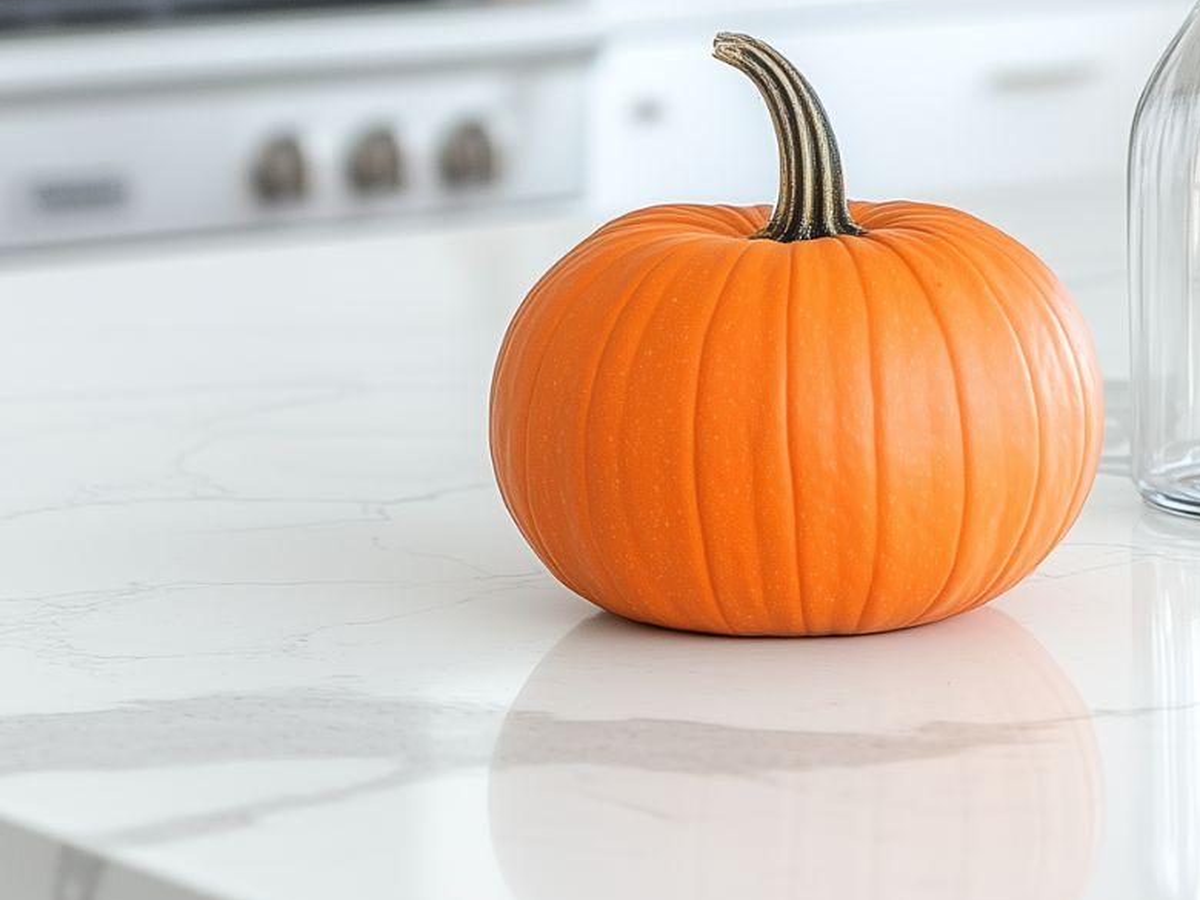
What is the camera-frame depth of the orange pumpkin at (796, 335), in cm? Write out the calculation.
Opposite edges: (575, 245), (1028, 574)
Real span parallel to the image plane: about 17.5 cm
Span in the image = sqrt((1028 - 575)^2 + (574 - 245)^2) = 560 px
Focal length: about 6100 px
Depth = focal length * real span / span in the image = 6100 * 17.5 / 560 = 190.6 cm
